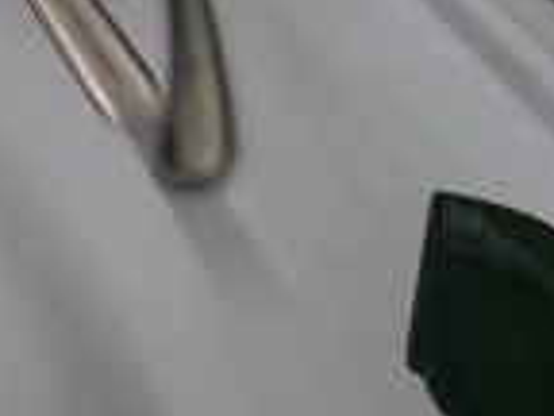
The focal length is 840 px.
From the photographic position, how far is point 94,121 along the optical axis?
0.708 ft

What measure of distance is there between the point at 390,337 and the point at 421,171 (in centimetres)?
4.6

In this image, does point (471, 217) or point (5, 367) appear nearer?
point (471, 217)

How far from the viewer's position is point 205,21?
0.24 m

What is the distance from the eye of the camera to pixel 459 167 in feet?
0.73

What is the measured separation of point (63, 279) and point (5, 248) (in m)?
0.02

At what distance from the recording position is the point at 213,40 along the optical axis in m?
0.24

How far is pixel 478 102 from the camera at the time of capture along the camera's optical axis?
234 millimetres

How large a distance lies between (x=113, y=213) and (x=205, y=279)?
28 mm

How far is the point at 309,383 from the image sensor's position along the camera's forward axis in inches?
7.25

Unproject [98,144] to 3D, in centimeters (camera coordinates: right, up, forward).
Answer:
(-4.6, 1.6, 21.2)

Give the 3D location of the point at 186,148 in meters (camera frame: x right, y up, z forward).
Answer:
(-0.023, 0.015, 0.214)

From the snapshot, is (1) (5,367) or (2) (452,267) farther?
(1) (5,367)

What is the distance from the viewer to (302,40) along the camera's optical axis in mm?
240

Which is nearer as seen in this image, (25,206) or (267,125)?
(25,206)

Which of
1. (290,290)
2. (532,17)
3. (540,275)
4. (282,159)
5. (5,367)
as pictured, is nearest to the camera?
(540,275)

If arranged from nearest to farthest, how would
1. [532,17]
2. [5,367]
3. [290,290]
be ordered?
[5,367], [290,290], [532,17]

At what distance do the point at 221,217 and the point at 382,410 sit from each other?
5.6cm

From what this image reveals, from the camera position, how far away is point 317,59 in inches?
9.34

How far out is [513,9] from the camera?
255 mm

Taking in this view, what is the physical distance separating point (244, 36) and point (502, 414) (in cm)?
16.3

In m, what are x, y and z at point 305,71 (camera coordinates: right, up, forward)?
(0.007, 0.037, 0.234)

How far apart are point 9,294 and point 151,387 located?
0.04 metres
